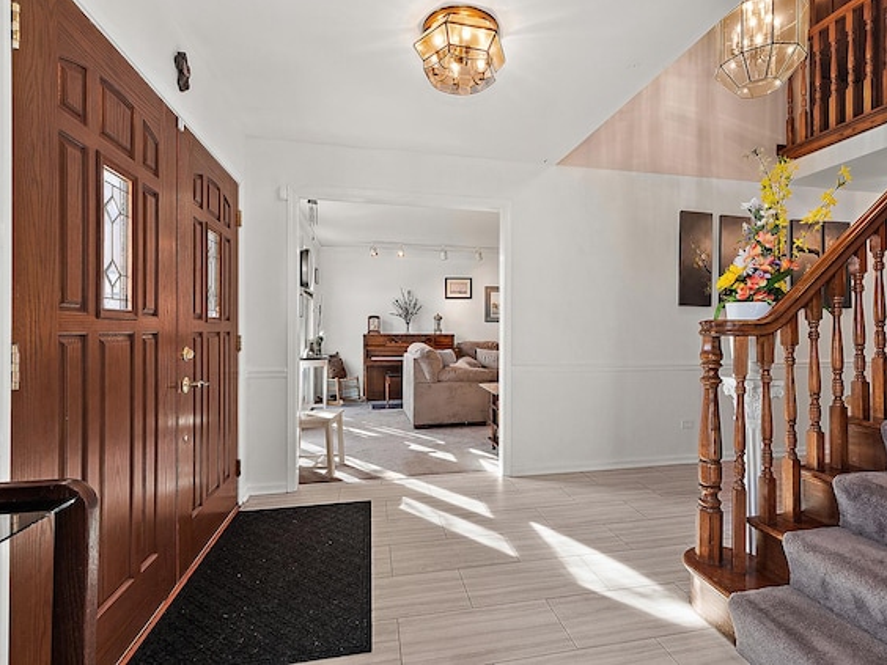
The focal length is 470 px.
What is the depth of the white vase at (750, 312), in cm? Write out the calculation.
Edges: (724, 310), (770, 310)
Actual span ~ 20.7 cm
Span in the image = 770 - 724 = 46 px
Distance from the camera = focal length * actual span / span in the image = 470 * 20.7 / 46 = 211.5 cm
